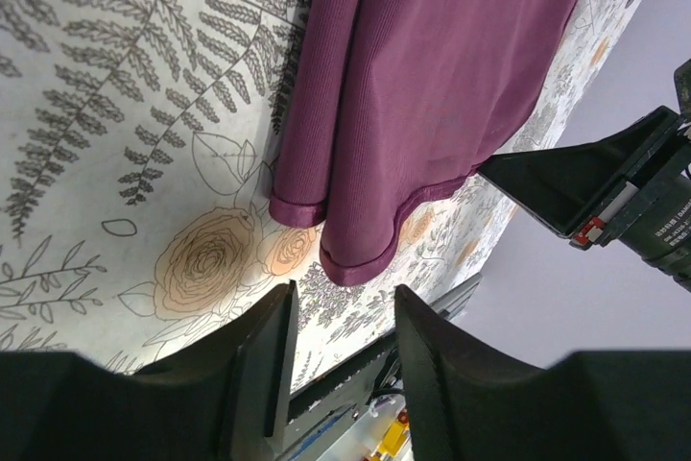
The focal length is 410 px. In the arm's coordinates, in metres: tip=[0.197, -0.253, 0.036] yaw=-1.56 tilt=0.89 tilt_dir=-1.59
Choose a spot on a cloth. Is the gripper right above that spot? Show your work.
Cloth: at (421, 79)
Going straight down, the gripper lands at: (286, 247)
Gap right in the image ~ 0.075 m
Gap up in the image ~ 0.039 m
Image right, in the arm's axes = (cos(yaw), sin(yaw)) = (cos(-1.56), sin(-1.56)) = (0.011, -1.000)
Image up, in the arm's axes = (-sin(yaw), cos(yaw)) = (1.000, 0.011)
Move = gap right * image right + gap up * image up = 0.075 * (0.011, -1.000) + 0.039 * (1.000, 0.011) = (0.040, -0.075) m
New position = tip + move = (0.197, -0.253) + (0.040, -0.075) = (0.237, -0.328) m
Length of the move = sqrt(0.040**2 + (-0.075)**2) = 0.085 m
Lined up (within 0.02 m)? 0.085 >= 0.02, so no
